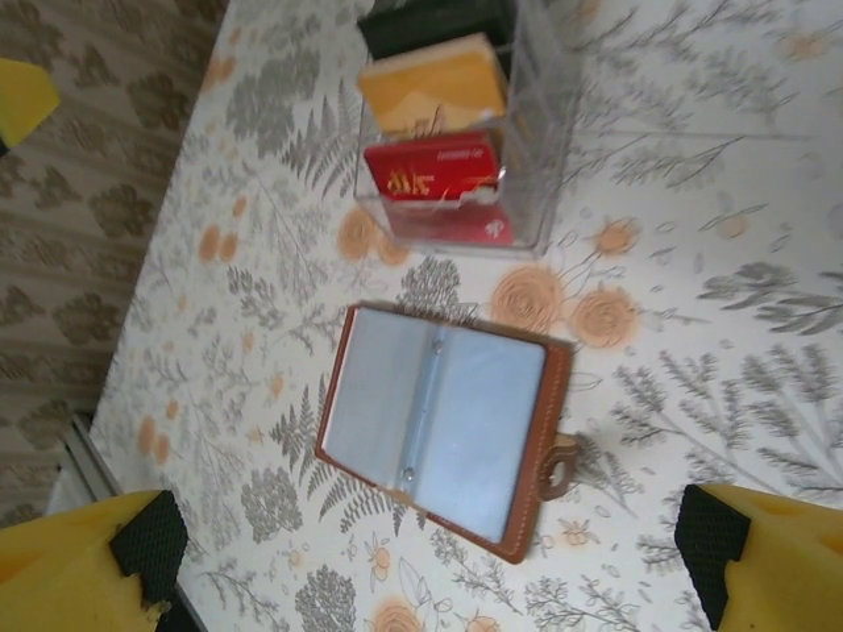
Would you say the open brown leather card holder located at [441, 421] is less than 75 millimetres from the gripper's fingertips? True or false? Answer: false
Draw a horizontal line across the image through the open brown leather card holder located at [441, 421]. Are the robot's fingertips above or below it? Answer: below
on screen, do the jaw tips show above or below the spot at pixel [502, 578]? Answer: above
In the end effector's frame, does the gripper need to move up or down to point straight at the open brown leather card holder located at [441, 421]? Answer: down
